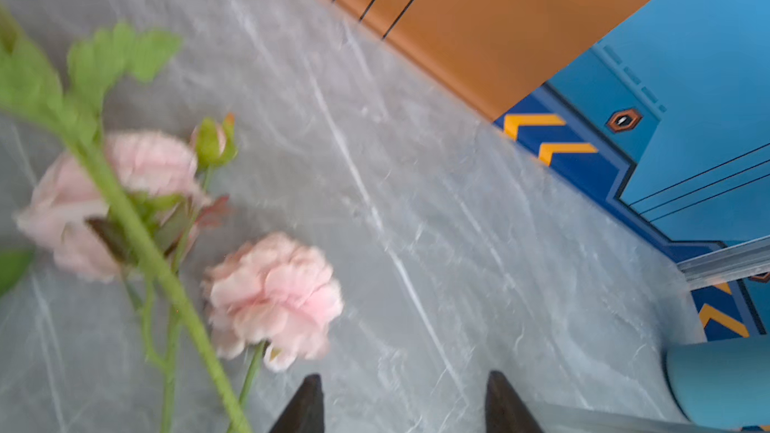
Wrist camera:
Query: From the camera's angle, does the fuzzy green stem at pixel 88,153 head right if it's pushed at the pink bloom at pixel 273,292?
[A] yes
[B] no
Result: [A] yes
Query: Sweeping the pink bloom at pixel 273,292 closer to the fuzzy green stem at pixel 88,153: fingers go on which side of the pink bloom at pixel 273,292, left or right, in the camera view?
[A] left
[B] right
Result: [B] right
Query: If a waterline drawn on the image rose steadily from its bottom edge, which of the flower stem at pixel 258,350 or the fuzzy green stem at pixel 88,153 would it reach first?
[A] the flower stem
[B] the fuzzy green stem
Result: [A] the flower stem
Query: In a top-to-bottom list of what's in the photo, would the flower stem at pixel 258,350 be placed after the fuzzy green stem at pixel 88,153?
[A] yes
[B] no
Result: [A] yes
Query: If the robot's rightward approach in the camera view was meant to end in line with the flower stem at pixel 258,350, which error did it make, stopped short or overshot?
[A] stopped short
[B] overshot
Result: [B] overshot
